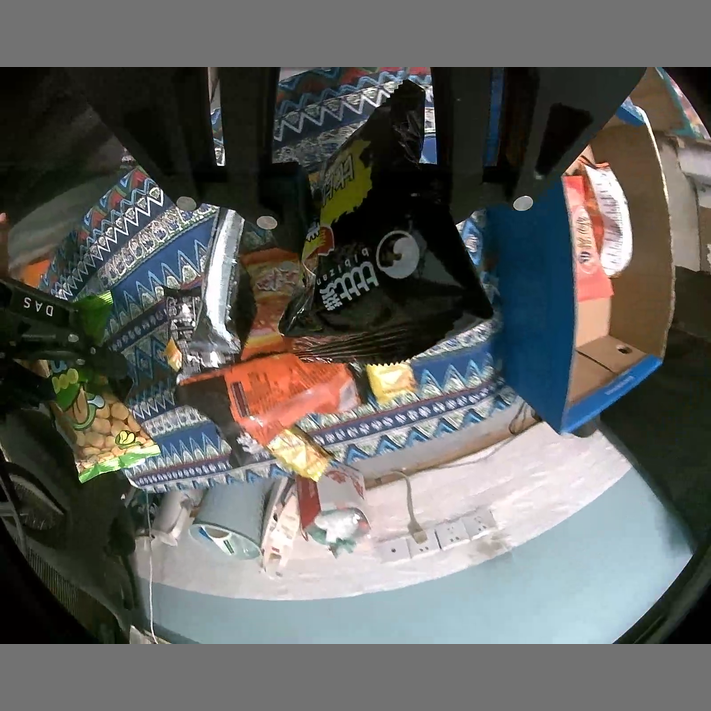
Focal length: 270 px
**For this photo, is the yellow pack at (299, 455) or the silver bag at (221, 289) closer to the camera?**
the silver bag

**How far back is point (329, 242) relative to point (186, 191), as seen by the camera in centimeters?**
2.5 cm

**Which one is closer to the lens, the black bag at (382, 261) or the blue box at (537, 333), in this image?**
the black bag

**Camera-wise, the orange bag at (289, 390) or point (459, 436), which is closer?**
the orange bag at (289, 390)

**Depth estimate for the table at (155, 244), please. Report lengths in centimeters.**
20.6 cm

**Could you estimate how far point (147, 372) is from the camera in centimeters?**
27.4 cm

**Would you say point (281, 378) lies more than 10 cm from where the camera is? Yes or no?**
yes

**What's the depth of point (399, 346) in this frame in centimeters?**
7.8 cm

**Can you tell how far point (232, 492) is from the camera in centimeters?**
71.0 cm

